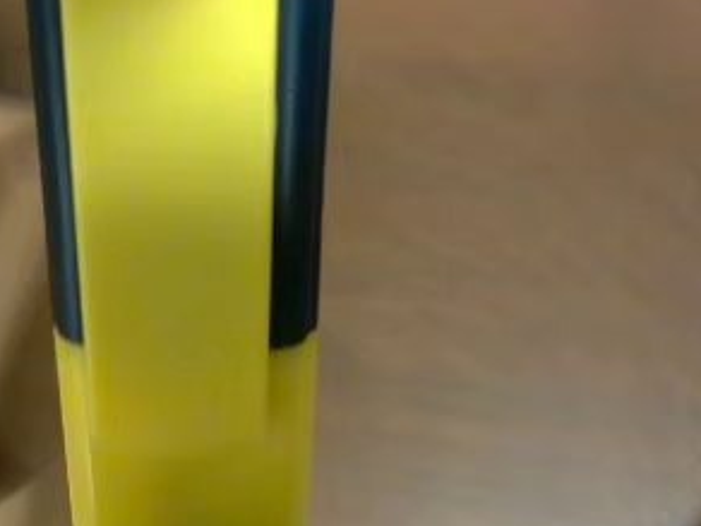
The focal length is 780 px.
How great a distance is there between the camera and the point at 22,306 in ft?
0.98

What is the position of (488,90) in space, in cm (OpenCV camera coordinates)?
(4.9, -6.3, 30.7)

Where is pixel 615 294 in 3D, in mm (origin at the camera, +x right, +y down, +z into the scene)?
(94, 12, 307)

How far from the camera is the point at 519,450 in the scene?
0.30m

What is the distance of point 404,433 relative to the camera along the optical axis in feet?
0.99

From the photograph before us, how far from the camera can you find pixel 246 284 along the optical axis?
0.07 metres

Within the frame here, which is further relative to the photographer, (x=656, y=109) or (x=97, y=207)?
(x=656, y=109)

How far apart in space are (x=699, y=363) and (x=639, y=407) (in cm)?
2.6

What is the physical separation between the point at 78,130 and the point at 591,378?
10.79 inches

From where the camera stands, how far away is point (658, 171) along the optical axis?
309mm

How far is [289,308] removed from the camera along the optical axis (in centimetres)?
6.8

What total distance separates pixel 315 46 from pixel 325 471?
25.8 cm

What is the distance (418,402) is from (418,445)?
17 mm

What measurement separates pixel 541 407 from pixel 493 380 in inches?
0.78

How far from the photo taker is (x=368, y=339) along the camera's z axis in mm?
303

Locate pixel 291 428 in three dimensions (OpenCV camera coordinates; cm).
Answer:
(-0.5, 1.5, 7.0)

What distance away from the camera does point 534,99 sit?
30.8 centimetres

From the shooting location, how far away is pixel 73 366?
6.6 cm

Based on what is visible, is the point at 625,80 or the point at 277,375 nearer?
the point at 277,375

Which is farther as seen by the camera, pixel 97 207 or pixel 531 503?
pixel 531 503
